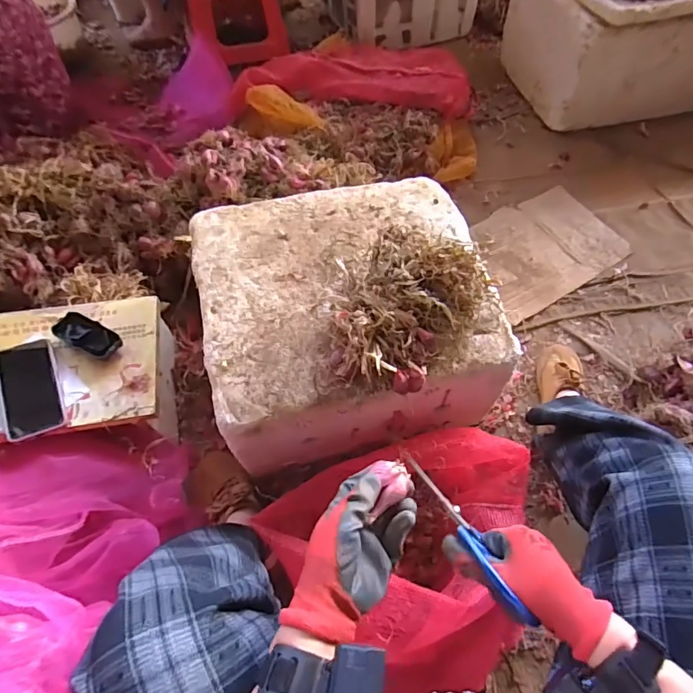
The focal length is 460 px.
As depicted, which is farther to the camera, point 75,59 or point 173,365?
point 75,59

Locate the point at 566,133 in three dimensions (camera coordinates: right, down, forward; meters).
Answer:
(0.718, -0.689, 1.436)

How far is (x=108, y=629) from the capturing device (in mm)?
359

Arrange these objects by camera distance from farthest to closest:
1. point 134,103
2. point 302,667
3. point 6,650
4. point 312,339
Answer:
point 134,103
point 312,339
point 6,650
point 302,667

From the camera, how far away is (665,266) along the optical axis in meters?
1.16

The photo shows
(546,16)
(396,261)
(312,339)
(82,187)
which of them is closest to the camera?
(396,261)

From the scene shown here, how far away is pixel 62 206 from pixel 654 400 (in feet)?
4.12

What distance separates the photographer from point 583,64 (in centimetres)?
125.6

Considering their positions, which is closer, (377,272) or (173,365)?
(377,272)

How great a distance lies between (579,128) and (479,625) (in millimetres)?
1440

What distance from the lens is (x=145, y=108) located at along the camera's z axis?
1.54 m

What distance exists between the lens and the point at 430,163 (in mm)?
1274

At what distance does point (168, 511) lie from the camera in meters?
0.76

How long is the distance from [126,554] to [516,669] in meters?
0.62

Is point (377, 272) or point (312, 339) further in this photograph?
point (312, 339)

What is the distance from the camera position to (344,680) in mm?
306

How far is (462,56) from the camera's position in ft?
5.77

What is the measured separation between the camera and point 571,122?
4.542 ft

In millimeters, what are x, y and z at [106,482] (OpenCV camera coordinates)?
(-362, 210, 732)

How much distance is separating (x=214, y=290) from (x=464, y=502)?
0.48m

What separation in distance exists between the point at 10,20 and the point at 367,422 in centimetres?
129.8

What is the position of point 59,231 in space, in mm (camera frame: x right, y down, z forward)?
(-554, -223, 961)

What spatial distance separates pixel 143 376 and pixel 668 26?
1550mm
